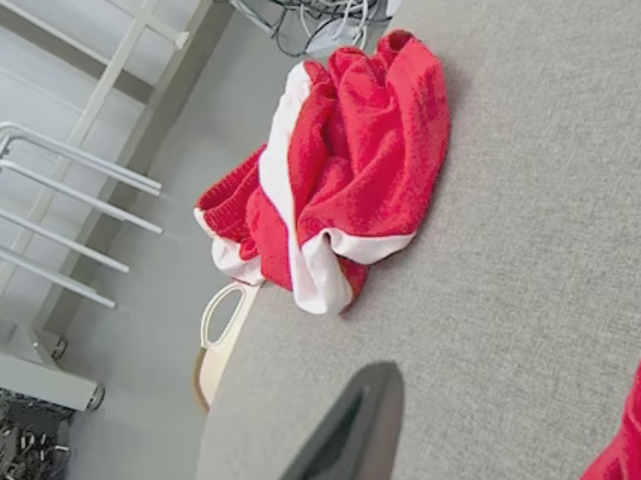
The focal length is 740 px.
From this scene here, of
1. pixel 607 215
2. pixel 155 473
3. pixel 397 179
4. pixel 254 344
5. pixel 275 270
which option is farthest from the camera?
pixel 155 473

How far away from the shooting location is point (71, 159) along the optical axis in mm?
2773

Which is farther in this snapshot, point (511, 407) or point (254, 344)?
point (254, 344)

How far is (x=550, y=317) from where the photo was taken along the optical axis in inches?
9.63

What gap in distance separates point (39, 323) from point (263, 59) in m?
1.206

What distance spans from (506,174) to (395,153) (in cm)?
6.9

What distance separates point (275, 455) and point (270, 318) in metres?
0.105

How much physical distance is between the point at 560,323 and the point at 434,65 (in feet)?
0.597

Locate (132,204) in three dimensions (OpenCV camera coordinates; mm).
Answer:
(-621, -112, 2877)

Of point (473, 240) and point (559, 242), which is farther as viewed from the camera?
point (473, 240)

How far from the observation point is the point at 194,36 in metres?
3.179

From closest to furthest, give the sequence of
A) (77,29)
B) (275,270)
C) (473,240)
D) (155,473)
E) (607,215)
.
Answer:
(607,215), (473,240), (275,270), (155,473), (77,29)

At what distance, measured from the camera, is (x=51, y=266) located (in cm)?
281.7

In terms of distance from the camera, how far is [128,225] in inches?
111.61

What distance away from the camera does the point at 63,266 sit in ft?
9.274

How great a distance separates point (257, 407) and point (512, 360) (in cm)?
22.0

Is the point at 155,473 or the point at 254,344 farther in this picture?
the point at 155,473

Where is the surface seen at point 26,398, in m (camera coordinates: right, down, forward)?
(-0.795, 0.451, 2.331)

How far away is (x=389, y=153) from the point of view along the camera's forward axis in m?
0.363

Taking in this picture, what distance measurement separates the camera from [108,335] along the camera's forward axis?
97.27 inches

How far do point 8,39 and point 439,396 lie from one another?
2989mm

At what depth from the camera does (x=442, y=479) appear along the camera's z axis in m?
0.264

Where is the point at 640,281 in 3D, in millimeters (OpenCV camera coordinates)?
(96, 12, 214)
